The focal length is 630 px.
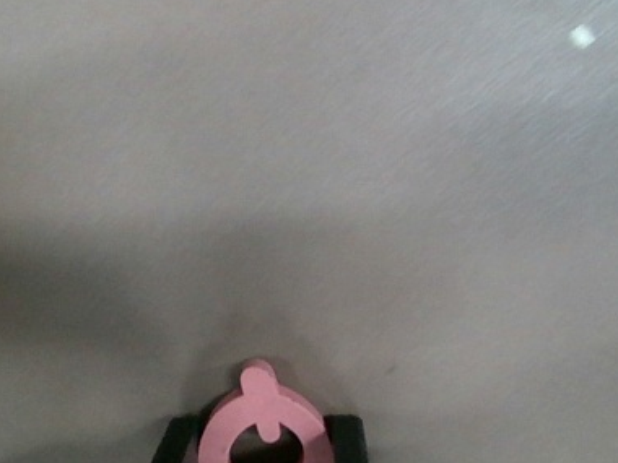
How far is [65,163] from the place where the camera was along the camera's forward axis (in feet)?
0.510

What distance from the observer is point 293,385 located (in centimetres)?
15.7

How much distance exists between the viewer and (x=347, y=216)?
0.498 ft

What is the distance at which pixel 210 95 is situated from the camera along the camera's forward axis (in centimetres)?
15.1

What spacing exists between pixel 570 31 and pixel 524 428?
0.095m

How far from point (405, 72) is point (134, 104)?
6.6cm

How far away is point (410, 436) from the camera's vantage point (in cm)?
15.6

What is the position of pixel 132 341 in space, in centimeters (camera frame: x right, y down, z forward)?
(-4.5, 2.8, 15.9)

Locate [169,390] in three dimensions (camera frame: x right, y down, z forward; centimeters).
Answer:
(-3.5, 4.0, 15.9)

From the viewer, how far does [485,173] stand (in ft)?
0.488

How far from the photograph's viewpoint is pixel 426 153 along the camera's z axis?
0.489 ft

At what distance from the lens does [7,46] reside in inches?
6.05

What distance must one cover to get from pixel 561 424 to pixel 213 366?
3.40 inches

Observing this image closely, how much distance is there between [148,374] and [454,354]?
76 millimetres

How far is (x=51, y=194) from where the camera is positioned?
0.157m

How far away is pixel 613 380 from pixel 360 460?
0.066 meters

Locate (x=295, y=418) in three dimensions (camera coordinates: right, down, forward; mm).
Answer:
(-3, 44, 147)

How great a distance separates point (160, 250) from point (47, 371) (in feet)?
0.143
